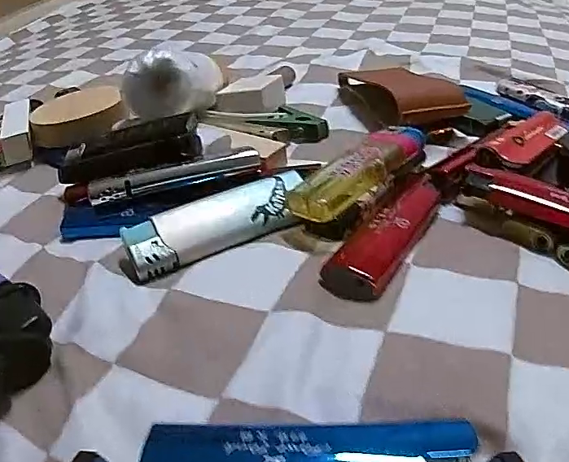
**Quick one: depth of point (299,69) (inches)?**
approx. 15.1 in

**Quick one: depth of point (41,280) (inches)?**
approx. 7.5 in

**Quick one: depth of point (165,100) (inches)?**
approx. 10.4 in

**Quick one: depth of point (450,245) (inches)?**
approx. 7.4 in

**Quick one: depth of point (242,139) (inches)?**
approx. 10.3 in

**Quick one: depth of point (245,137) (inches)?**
approx. 10.4 in

